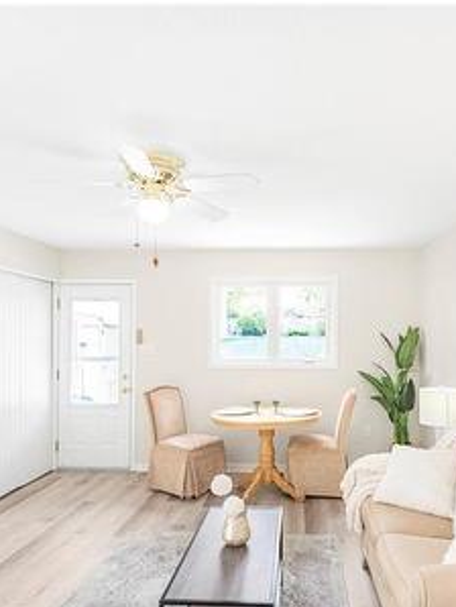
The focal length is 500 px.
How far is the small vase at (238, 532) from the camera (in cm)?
238.5
